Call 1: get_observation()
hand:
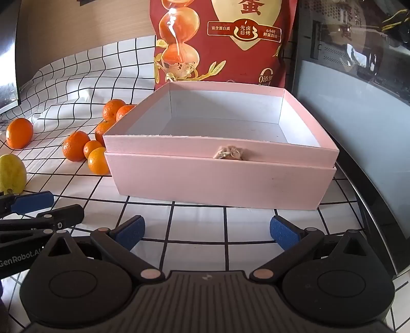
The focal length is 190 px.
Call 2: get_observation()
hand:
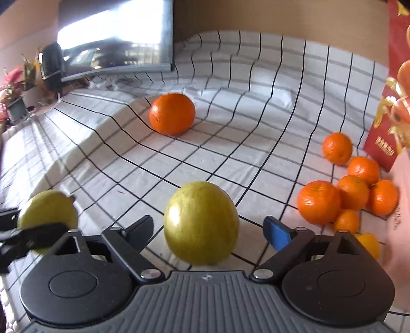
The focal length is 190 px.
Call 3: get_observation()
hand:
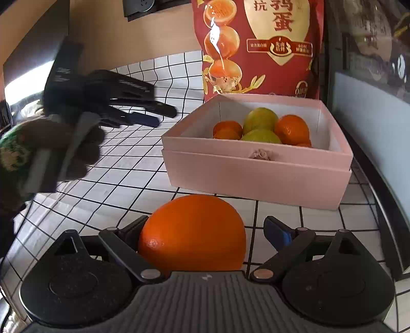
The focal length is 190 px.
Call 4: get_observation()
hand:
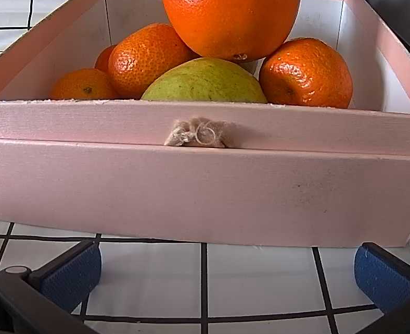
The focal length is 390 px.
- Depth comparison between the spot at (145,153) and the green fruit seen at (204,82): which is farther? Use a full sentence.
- Out of the spot at (145,153) and the green fruit seen at (204,82), the one further from the camera is the green fruit seen at (204,82).
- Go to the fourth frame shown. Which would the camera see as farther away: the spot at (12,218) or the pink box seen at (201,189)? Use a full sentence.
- Of the two, the spot at (12,218) and the pink box seen at (201,189), the farther is the spot at (12,218).
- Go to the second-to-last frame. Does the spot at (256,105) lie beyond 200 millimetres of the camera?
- yes
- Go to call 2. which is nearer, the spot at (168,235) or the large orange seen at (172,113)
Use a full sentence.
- Between the large orange seen at (172,113) and the spot at (168,235), the nearer to the camera turns out to be the spot at (168,235).
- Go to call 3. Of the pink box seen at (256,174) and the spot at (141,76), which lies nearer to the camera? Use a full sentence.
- Of the pink box seen at (256,174) and the spot at (141,76), the shallower in depth is the pink box seen at (256,174).
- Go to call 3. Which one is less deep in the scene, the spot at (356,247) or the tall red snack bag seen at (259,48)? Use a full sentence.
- Of the tall red snack bag seen at (259,48) and the spot at (356,247), the one nearer the lens is the spot at (356,247).
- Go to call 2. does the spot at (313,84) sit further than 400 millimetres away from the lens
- no
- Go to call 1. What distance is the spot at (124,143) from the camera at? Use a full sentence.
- Relative to the camera, the spot at (124,143) sits at a depth of 142 millimetres.
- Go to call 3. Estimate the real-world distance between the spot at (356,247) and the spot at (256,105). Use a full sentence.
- The estimated distance from the spot at (256,105) to the spot at (356,247) is 307 millimetres.
